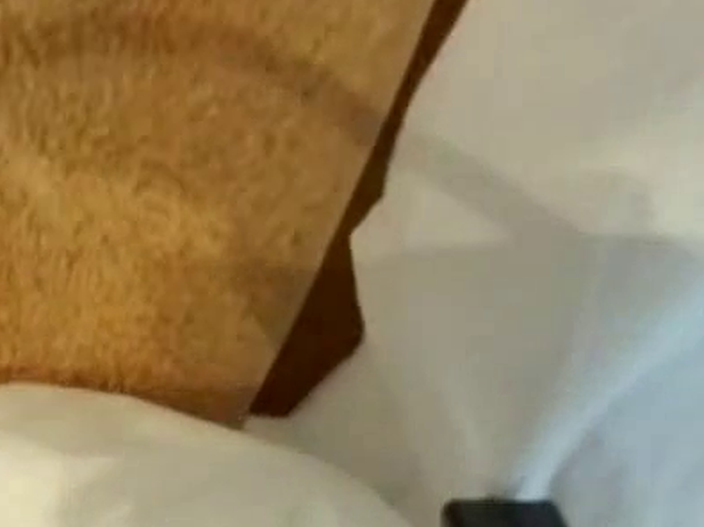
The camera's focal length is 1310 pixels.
> Can you tell if the point at x=590, y=522 is closer to the camera than the orange towel near x=123, y=212? (yes/no)
Yes.
> what's the real distance the point at x=569, y=518 to the orange towel near x=123, y=212
I need it in mm. Number only.
91
> Depth estimate for the point at x=569, y=518, please. I need it in mm. Number only.
172
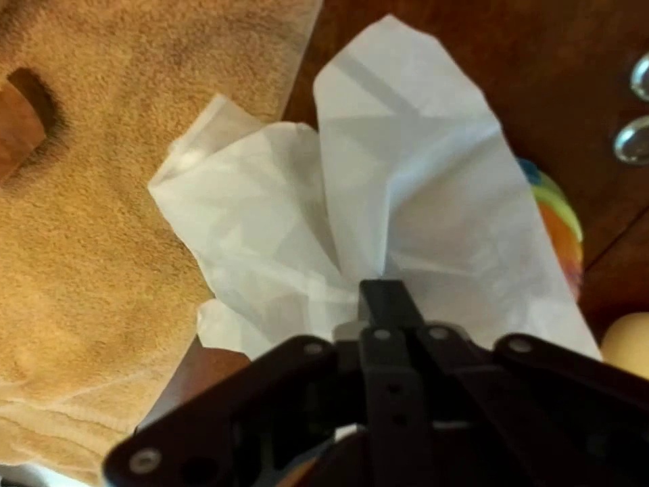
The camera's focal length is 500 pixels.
> Can you tell if the point at x=5, y=433 is closer to the camera than the point at x=372, y=131? (yes/no)
No.
> what's the real distance the cloth near x=428, y=162 to the point at x=601, y=195
I need it in mm. Number only.
90
> Depth estimate for the cloth near x=428, y=162, please. I need it in mm. Number only.
165
